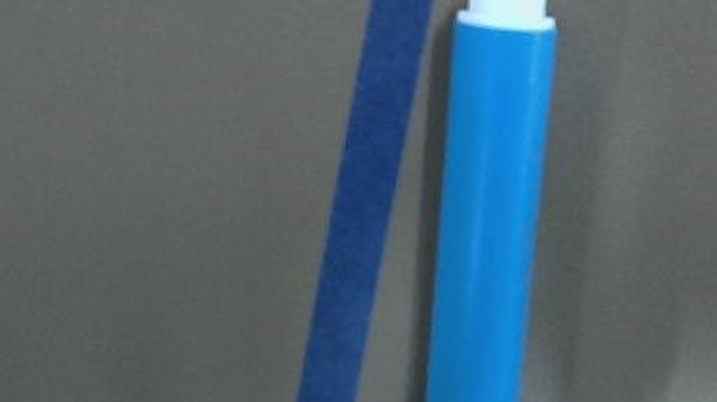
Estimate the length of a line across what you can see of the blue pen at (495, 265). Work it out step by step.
Actual size ≈ 1.5 cm
Opposite edges: (438, 261), (531, 268)
Size in the image = √((531 − 438)² + (268 − 261)²) = 93 px
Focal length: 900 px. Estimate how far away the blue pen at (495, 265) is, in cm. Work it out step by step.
Depth = focal length × actual size / size in the image = 900 × 1.5 / 93 = 14.5 cm
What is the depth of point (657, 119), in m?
0.151
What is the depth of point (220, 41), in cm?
15.0
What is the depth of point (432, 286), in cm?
15.5
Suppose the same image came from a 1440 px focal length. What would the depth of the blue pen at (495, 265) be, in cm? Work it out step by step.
Depth = focal length × actual size / size in the image = 1440 × 1.5 / 93 = 23.2 cm
